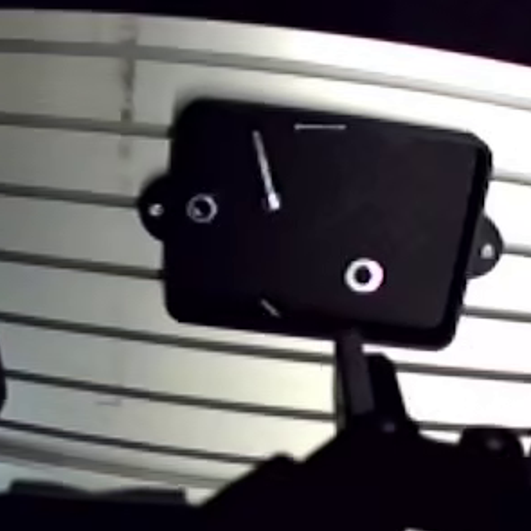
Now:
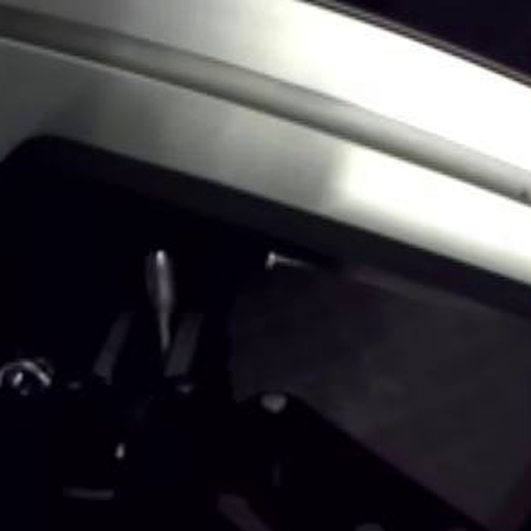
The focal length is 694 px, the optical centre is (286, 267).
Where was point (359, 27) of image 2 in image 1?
[314, 34]
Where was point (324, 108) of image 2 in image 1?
[309, 68]
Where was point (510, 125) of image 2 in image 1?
[382, 58]
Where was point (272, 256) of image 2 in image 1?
[297, 125]
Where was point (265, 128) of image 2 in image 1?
[287, 79]
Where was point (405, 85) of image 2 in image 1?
[337, 51]
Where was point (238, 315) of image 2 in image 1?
[291, 159]
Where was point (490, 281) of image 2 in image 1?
[392, 123]
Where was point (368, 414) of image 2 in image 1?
[358, 200]
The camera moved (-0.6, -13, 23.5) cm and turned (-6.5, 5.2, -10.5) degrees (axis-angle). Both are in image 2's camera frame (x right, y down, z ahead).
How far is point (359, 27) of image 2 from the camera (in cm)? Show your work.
Same point in image 1: (314, 34)
Lens distortion: too large to triangulate
Depth by eye ~ 15.2 cm
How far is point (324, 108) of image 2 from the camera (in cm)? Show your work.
Same point in image 1: (309, 68)
Lens distortion: too large to triangulate
Depth by eye ~ 16.5 cm
